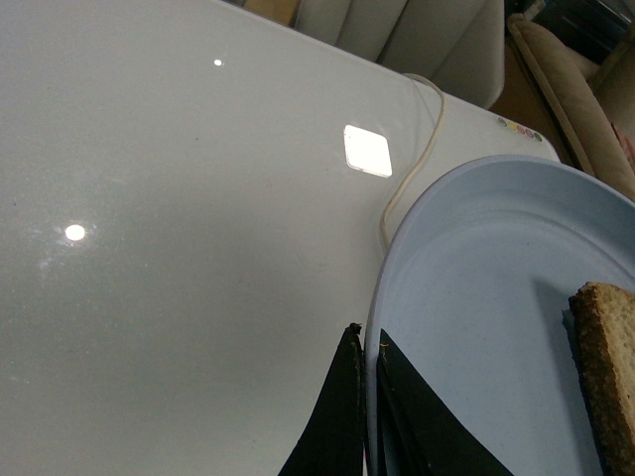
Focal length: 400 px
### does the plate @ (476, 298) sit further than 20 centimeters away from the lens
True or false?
false

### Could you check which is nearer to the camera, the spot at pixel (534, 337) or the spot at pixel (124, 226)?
spot at pixel (534, 337)

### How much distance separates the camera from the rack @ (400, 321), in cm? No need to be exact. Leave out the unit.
no rack visible

